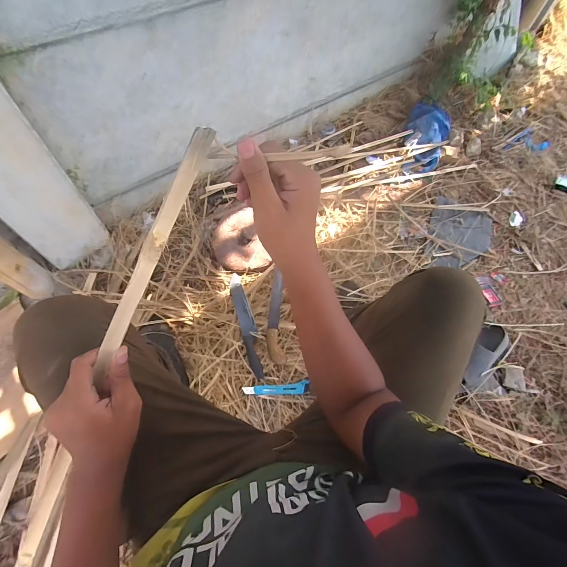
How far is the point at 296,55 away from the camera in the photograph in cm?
97.0

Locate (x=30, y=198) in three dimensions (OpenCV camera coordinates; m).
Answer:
(-0.623, -0.208, 0.758)

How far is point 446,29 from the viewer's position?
1184 mm

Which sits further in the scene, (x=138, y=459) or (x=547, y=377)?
(x=547, y=377)

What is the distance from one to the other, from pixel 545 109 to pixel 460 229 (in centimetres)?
77.9

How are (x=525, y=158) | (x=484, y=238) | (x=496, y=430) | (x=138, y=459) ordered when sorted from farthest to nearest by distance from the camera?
(x=525, y=158)
(x=484, y=238)
(x=496, y=430)
(x=138, y=459)

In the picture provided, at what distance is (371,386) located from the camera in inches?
15.02

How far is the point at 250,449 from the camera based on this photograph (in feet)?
1.38

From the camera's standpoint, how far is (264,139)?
44.12 inches

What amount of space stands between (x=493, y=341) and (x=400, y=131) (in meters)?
0.90

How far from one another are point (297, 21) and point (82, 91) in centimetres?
61.7

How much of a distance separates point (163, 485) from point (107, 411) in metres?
0.12

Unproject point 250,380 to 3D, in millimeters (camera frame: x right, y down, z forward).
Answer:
(-87, 254, 809)

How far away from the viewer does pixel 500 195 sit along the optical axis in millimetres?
1115

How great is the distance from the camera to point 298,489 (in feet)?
1.03

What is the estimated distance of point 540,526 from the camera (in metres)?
0.18

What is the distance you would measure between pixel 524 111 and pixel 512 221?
0.63 meters

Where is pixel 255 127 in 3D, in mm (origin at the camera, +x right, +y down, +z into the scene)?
(-97, -546, 1080)

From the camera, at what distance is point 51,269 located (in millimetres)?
941

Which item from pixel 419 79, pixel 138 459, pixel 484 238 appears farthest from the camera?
pixel 419 79

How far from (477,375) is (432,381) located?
1.466ft

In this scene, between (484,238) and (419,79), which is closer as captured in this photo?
(484,238)

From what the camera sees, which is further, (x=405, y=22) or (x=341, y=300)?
(x=405, y=22)
